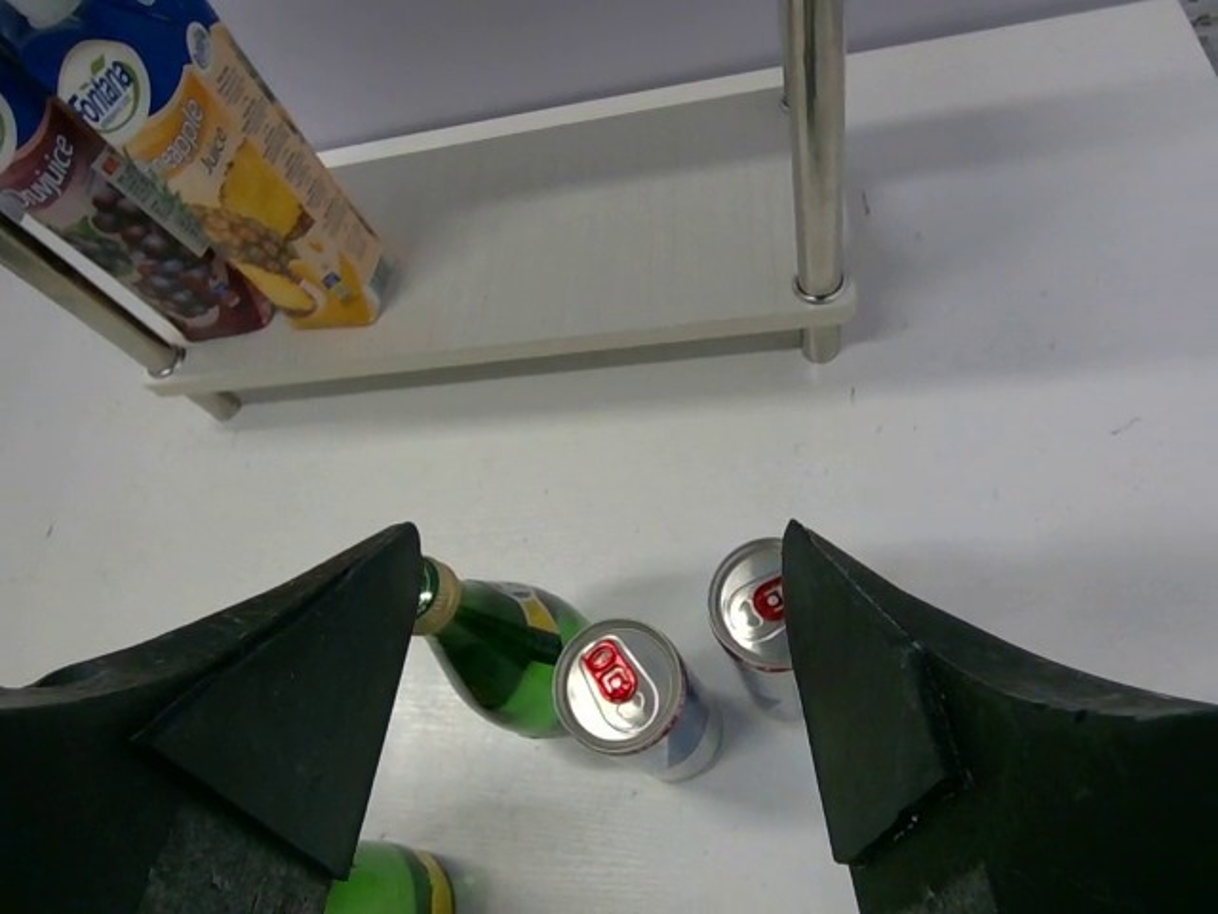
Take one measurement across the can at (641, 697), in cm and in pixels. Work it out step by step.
Actual size: about 4.7 cm
Edge pixels: (617, 754), (667, 639)
Size in the image = sqrt((667 - 617)^2 + (754 - 639)^2) = 125 px
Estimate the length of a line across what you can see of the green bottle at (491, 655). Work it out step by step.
Actual size: about 5.7 cm
Edge pixels: (477, 708), (512, 584)
Size in the image = sqrt((512 - 477)^2 + (708 - 584)^2) = 129 px
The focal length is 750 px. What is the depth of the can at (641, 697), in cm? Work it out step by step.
Depth = focal length * actual size / size in the image = 750 * 4.7 / 125 = 28.2 cm
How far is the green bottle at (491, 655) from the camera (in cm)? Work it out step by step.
Depth = focal length * actual size / size in the image = 750 * 5.7 / 129 = 33.1 cm
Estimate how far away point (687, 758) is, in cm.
33.5
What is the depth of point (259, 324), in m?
0.53
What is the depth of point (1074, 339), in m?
0.45
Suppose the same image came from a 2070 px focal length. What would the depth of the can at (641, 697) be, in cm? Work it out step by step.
Depth = focal length * actual size / size in the image = 2070 * 4.7 / 125 = 77.8 cm
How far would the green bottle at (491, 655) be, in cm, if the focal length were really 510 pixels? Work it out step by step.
Depth = focal length * actual size / size in the image = 510 * 5.7 / 129 = 22.5 cm
